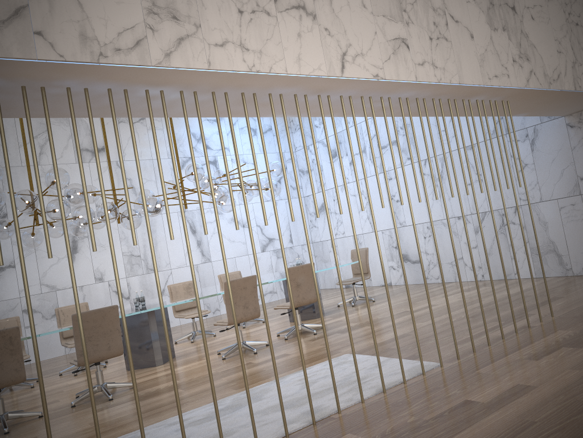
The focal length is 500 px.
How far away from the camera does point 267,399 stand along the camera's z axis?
172 inches

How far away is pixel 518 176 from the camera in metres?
5.58

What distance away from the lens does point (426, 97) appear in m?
5.07

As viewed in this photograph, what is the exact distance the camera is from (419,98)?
5.03 m

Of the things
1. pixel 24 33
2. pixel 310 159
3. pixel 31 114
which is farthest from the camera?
pixel 310 159

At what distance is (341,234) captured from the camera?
12520mm

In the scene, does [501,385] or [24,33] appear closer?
[24,33]

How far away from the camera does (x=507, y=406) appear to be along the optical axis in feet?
10.9

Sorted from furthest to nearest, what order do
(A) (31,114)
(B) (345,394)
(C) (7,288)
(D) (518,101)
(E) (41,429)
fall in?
1. (C) (7,288)
2. (D) (518,101)
3. (E) (41,429)
4. (B) (345,394)
5. (A) (31,114)

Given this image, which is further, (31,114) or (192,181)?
(192,181)

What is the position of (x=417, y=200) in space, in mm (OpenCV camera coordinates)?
(2609, -383, 10445)

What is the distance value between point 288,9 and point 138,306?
4.90 meters

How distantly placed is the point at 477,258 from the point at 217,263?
578 cm

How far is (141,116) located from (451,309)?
16.6 feet

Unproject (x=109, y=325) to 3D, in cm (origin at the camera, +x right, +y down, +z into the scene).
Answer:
(-204, 119, 566)

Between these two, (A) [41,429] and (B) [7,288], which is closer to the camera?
(A) [41,429]

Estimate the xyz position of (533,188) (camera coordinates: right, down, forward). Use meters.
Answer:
(4.04, -0.51, 8.41)

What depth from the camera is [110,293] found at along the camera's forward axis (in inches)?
410

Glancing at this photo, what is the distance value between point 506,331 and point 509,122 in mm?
4615

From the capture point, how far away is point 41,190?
283 cm

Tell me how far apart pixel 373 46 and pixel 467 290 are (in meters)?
5.64

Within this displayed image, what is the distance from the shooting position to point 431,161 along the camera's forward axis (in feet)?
32.9

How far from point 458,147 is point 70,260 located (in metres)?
3.76
